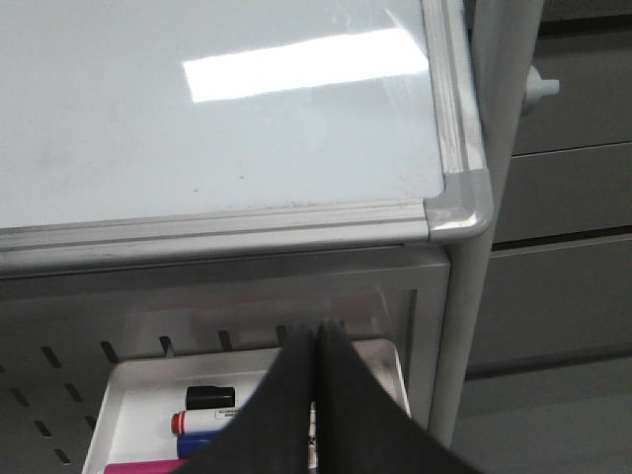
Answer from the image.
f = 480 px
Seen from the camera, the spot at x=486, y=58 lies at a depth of 22.0 centimetres.
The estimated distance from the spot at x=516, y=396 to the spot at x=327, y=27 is 112.4 centimetres.
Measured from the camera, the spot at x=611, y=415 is 111.1 centimetres away.
